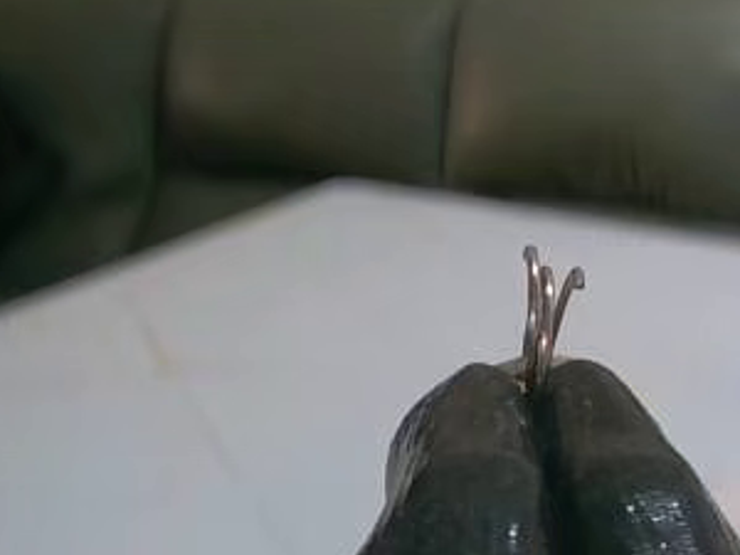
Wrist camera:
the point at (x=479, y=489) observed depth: 6.8 cm
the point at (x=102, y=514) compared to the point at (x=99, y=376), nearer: The point at (x=102, y=514)
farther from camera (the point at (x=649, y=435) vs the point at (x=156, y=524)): The point at (x=156, y=524)
